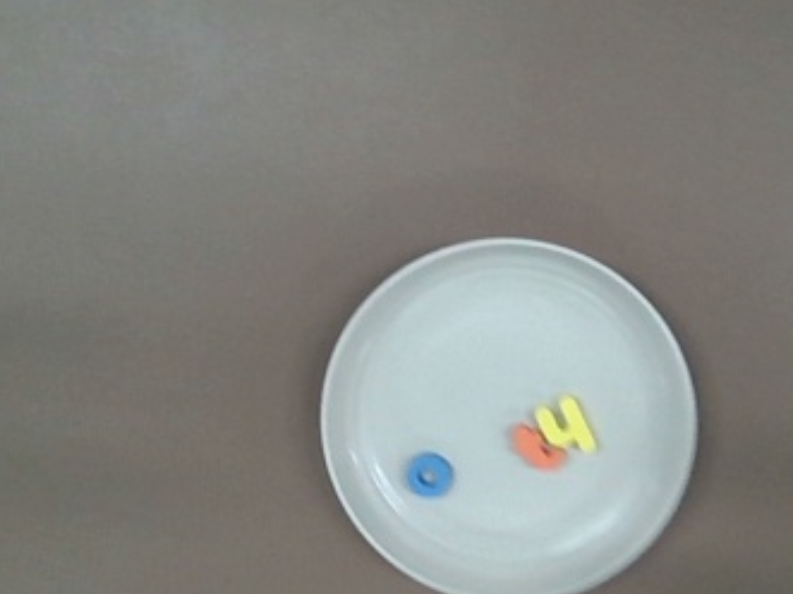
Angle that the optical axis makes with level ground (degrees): 79
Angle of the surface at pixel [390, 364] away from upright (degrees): 76
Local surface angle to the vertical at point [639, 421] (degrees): 73
